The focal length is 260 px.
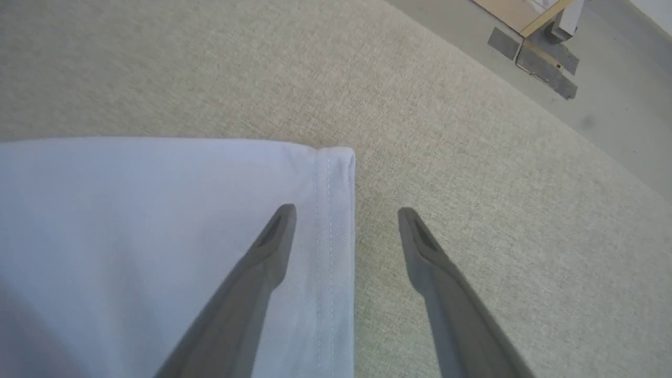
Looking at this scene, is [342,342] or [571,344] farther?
[571,344]

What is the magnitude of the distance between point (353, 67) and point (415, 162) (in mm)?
73

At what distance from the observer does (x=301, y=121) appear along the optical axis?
6.11 inches

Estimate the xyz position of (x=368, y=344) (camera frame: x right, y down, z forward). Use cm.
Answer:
(1.9, 9.0, 14.7)

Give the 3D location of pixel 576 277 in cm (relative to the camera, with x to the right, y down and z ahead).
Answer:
(16.1, 6.0, 16.7)

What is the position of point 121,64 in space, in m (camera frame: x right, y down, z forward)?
(-0.123, -0.071, 0.143)

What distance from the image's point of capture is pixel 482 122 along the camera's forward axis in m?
0.172

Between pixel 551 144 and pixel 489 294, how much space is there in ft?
0.371

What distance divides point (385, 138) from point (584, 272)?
16.3 centimetres

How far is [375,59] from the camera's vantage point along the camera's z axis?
0.168 metres

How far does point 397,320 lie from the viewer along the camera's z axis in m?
0.150

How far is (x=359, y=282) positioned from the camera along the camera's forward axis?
14.9 centimetres

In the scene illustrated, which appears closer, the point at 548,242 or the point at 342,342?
the point at 342,342

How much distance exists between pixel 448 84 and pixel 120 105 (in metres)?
0.200

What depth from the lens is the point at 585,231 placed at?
17.2 centimetres

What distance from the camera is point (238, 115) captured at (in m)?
0.152

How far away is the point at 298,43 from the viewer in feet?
0.536

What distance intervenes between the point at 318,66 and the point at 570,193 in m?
0.192

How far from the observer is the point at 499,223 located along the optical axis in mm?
165

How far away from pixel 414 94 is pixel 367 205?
3.13 inches
